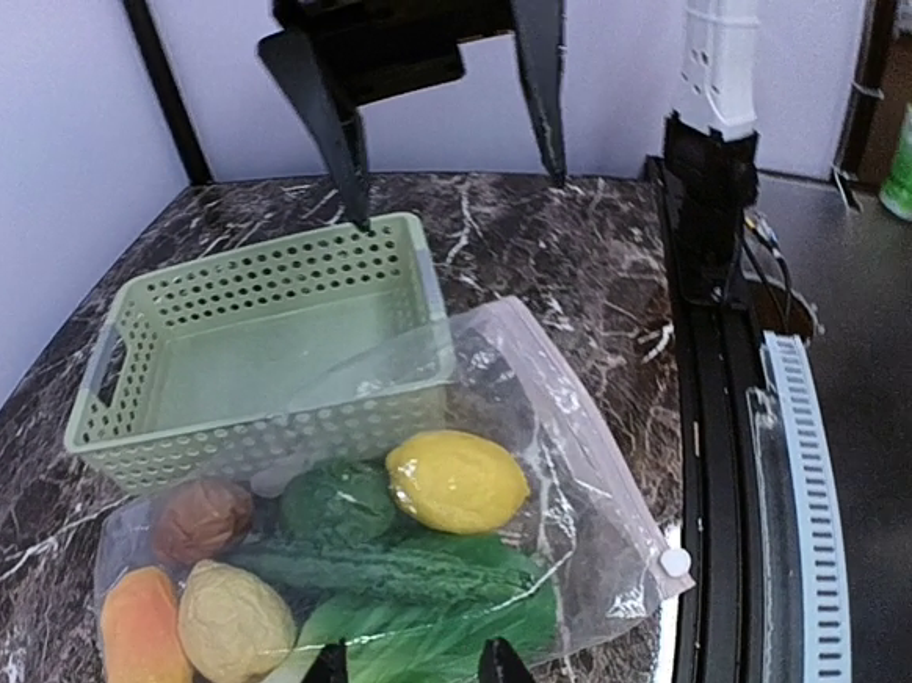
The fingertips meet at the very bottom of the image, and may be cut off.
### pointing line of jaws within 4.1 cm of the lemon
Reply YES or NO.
NO

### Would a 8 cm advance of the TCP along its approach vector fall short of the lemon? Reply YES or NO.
YES

